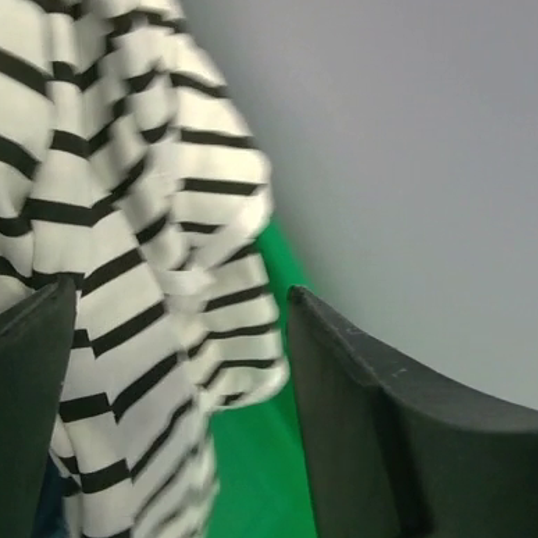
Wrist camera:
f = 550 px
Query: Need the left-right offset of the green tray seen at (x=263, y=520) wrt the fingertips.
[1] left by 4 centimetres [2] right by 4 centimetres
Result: 2
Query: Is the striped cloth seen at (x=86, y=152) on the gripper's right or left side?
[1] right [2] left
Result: 2
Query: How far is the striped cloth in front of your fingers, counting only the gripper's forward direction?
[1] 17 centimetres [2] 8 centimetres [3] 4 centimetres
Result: 3
